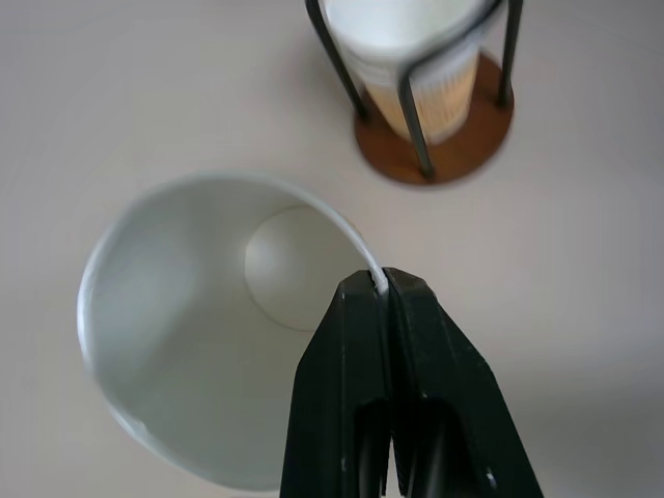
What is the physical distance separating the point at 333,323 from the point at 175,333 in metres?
0.070

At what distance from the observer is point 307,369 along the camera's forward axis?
0.065 m

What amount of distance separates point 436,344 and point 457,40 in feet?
0.426

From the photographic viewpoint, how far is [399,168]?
273 millimetres

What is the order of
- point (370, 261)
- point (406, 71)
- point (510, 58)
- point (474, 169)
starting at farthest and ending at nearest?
point (474, 169)
point (510, 58)
point (406, 71)
point (370, 261)

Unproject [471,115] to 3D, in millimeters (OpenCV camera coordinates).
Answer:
(89, -88, 262)

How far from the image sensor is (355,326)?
0.069 meters

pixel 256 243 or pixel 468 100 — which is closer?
pixel 256 243

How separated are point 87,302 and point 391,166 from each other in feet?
0.709

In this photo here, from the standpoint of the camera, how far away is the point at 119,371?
0.321ft

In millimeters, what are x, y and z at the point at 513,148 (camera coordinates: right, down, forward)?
(115, -66, 259)

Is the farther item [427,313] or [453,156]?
[453,156]

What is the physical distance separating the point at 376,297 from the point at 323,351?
1.7 centimetres

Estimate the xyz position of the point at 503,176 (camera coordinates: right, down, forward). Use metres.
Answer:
(0.108, -0.048, 0.259)

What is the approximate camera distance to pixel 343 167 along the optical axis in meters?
0.289

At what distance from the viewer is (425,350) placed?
0.065 metres

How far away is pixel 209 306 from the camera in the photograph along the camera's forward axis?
14.3cm

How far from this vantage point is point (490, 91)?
26.0 centimetres

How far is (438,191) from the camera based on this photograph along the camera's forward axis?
0.884 ft

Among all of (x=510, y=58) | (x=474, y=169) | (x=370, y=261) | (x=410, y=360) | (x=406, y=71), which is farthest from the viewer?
(x=474, y=169)

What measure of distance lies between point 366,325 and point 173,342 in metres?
0.073

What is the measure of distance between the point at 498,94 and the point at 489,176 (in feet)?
0.165

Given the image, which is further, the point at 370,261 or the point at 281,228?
the point at 281,228
